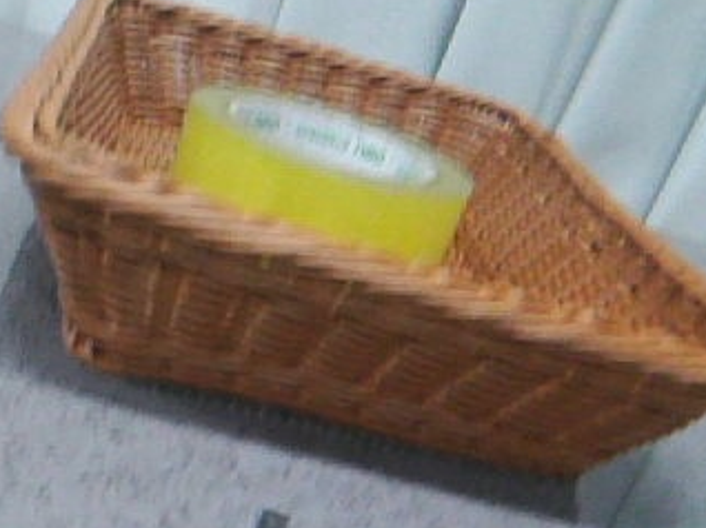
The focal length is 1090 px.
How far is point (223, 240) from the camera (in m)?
0.28
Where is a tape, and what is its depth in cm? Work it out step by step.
Pixel: (296, 160)
Endpoints: (183, 126), (461, 213)
Size in pixels = √((461 − 183)² + (213 − 126)²) = 291 px
Real size ≈ 10.5 cm
Distance from the camera = focal length × real size ÷ size in pixels = 1090 × 10.5 ÷ 291 = 39.3 cm
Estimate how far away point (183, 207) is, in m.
0.27
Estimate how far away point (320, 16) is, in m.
0.73
